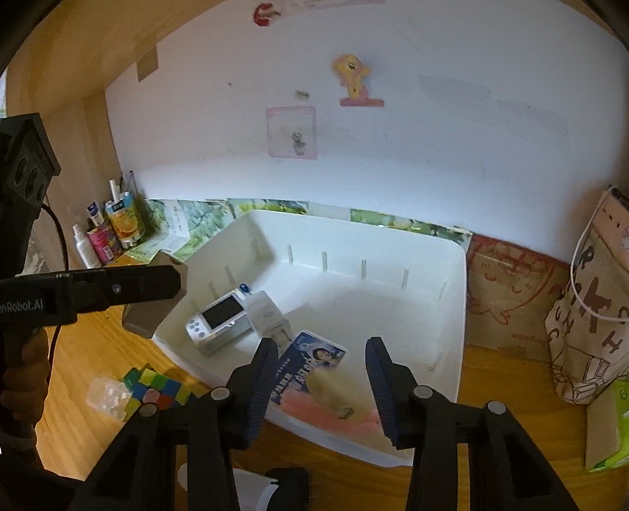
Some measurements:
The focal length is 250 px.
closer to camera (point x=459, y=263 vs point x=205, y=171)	Point x=459, y=263.
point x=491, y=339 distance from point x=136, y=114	29.5 in.
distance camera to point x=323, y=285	14.1 in.
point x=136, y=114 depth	15.3 in.
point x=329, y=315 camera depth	12.3 in.
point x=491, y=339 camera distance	9.8 in.
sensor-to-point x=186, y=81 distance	12.1 in.
